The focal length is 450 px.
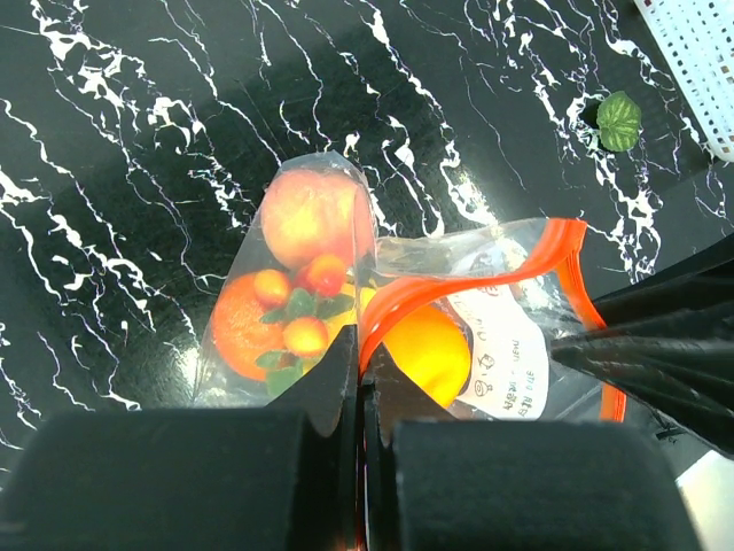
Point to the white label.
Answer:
(505, 349)

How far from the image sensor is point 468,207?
1.316 feet

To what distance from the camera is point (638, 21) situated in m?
0.427

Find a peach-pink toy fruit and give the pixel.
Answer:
(307, 216)

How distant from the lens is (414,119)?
1.277 ft

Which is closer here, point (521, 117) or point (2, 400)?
point (2, 400)

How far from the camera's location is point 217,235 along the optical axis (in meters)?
0.362

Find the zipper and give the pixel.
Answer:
[482, 279]

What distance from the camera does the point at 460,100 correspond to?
0.397 m

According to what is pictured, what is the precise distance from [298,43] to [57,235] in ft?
0.804

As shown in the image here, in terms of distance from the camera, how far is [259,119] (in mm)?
365

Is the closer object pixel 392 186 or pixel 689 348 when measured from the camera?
pixel 689 348

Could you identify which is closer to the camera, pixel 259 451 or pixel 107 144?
pixel 259 451

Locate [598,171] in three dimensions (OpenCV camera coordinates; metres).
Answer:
(0.219, -0.103, 0.425)

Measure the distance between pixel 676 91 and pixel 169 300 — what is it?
1.682ft

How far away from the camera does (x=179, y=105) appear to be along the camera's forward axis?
1.159ft

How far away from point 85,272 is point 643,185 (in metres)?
0.506

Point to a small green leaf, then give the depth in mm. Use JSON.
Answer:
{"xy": [621, 121], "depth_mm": 413}

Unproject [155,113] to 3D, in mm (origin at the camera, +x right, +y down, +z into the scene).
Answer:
(-168, -131, 350)

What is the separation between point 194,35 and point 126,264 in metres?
0.190

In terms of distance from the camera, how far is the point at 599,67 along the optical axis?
1.382 feet
